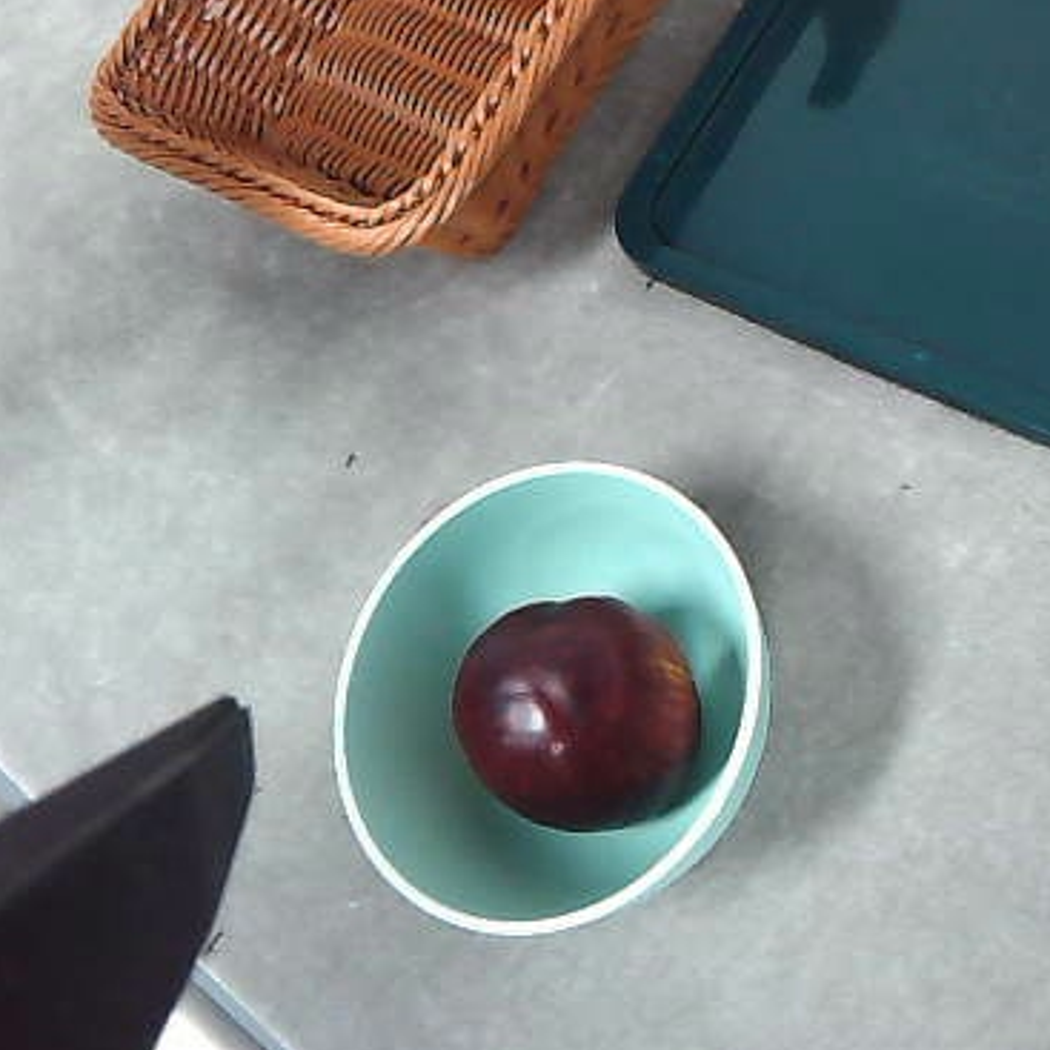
Let's figure out how wide the glossy maroon plum is. Reply in plain English. Measured across, the glossy maroon plum comes to 64 mm.
How far into the scene is the basket, counting from the camera? Reply in plain English. In camera coordinates, the basket has a depth of 528 mm.
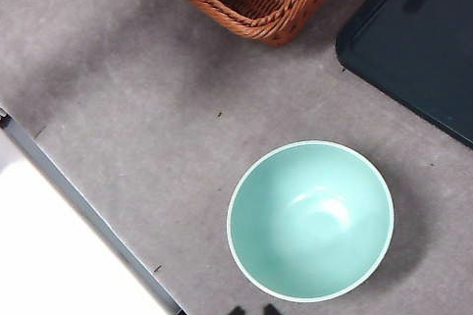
Let's figure out how wide the teal bowl is. Reply in plain English. Measured across, the teal bowl comes to 117 mm.
How far into the scene is the basket, counting from the camera? Reply in plain English. In camera coordinates, the basket has a depth of 445 mm.
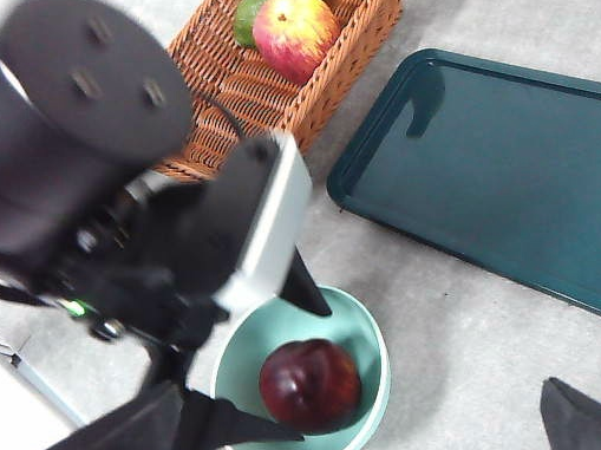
How far into the scene is the bowl, counting from the camera? Reply in plain English. In camera coordinates, the bowl has a depth of 360 mm.
